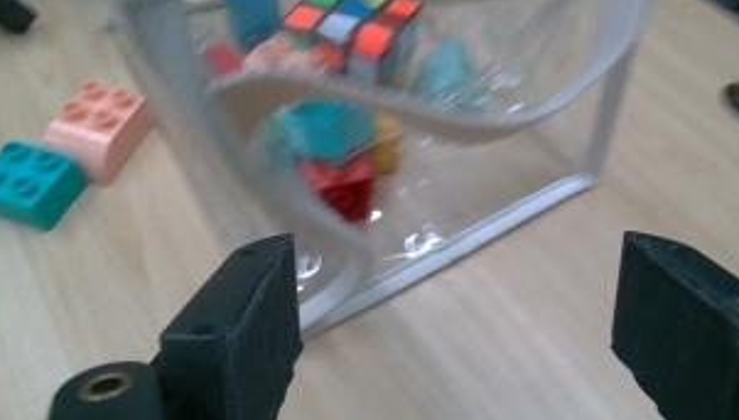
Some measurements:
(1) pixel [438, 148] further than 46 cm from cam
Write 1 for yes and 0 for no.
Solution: 0
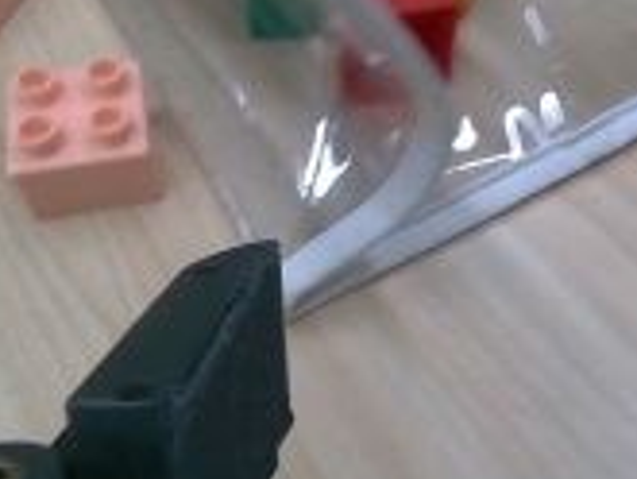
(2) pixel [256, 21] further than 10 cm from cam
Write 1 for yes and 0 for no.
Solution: 1
